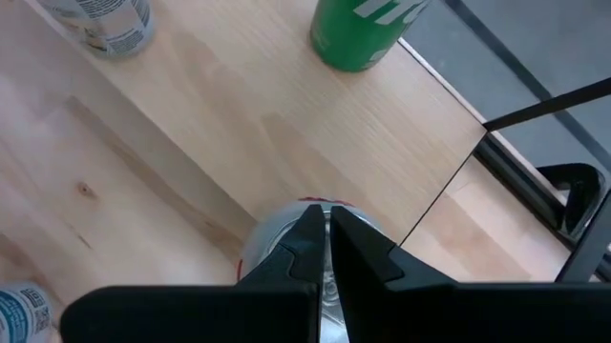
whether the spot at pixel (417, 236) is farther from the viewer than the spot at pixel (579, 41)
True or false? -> false
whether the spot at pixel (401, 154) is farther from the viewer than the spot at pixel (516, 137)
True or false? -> false
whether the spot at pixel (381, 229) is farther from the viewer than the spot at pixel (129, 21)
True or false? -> true
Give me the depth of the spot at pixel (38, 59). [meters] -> 0.257 m
